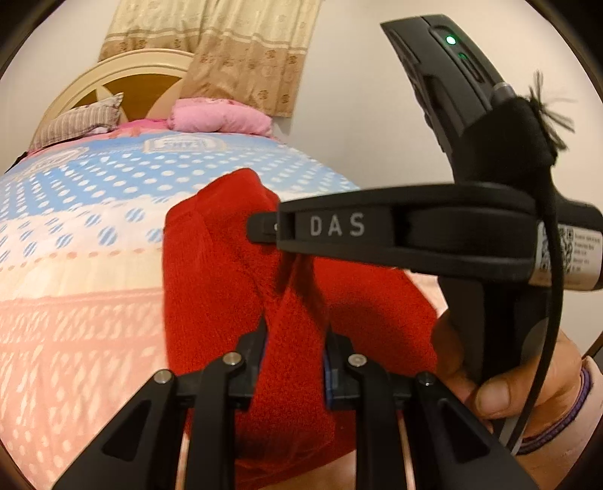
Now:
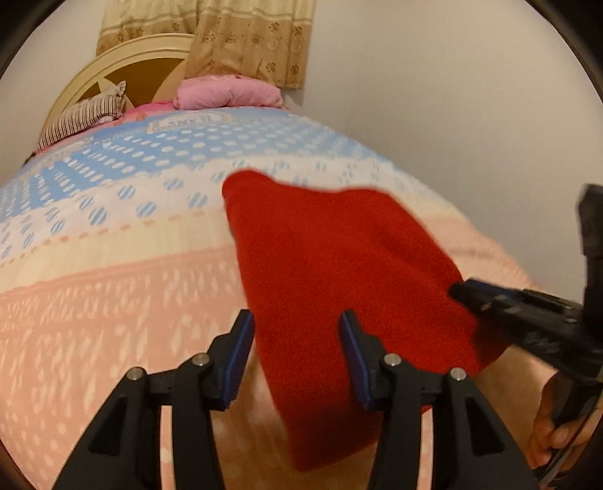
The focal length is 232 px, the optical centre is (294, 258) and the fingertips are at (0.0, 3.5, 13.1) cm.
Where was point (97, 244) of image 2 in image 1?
[111, 265]
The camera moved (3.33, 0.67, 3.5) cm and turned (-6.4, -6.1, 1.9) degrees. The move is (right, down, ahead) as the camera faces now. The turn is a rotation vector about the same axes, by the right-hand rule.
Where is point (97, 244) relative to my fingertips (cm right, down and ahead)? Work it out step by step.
In image 1: (111, 265)
Lens distortion: too large to triangulate
Depth by eye: about 19.2 cm
Right of the camera: about -22.3 cm
Down from the camera: about -1.7 cm
From the fingertips = (right, down, depth) - fingertips = (-22.3, -1.7, 19.2) - (0.0, 3.5, 13.1) = (-22.3, -5.2, 6.1) cm
Between the fingers? no
